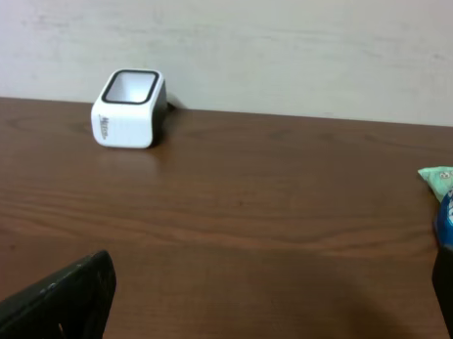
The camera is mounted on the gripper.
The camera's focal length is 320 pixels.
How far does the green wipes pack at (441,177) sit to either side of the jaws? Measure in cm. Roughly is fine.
23cm to the right
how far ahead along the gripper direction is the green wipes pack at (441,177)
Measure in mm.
299mm
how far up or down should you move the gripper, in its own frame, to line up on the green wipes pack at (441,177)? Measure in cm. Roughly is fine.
12cm down
